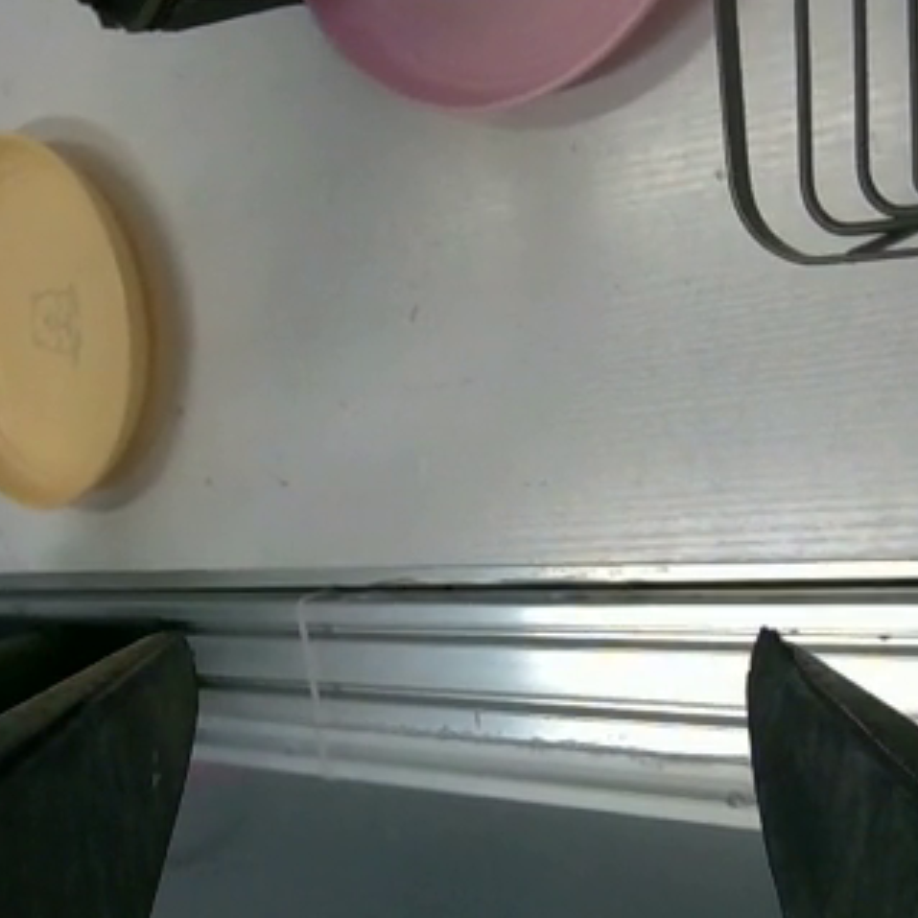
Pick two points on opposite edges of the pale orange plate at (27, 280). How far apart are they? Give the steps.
Real size ≈ 19.5 cm
Opposite edges: (7, 137), (59, 505)
Apparent size = √((59 − 7)² + (505 − 137)²) = 372 px
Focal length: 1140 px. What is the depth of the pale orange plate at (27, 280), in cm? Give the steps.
Distance from the camera = focal length × real size / apparent size = 1140 × 19.5 / 372 = 59.8 cm
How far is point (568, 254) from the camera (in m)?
0.43
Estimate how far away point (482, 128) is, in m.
0.44
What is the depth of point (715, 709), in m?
0.43
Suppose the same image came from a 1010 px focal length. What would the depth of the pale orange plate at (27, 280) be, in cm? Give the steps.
Distance from the camera = focal length × real size / apparent size = 1010 × 19.5 / 372 = 52.9 cm
